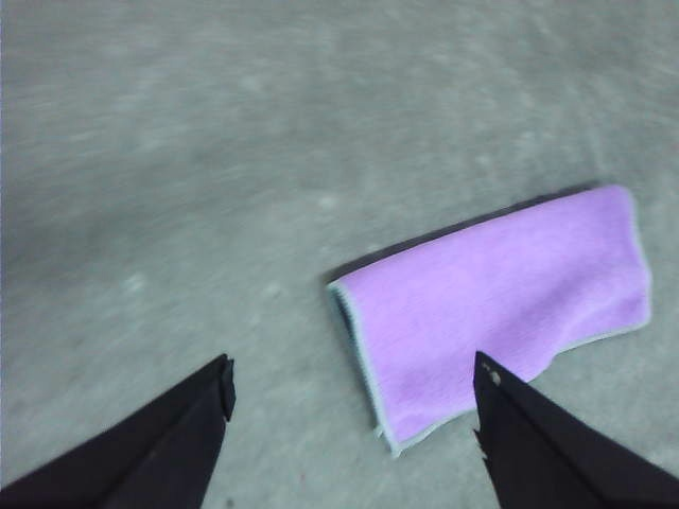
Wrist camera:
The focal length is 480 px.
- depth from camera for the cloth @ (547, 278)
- 0.357 m
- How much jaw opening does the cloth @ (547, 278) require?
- 0.115 m
